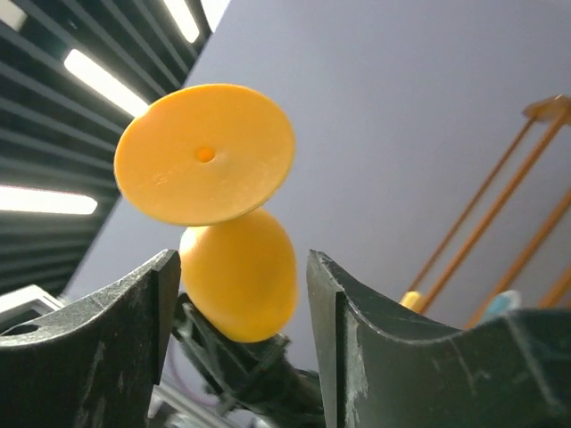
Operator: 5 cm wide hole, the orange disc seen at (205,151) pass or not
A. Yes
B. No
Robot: B
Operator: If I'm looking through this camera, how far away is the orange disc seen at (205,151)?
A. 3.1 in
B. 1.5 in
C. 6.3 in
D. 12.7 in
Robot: C
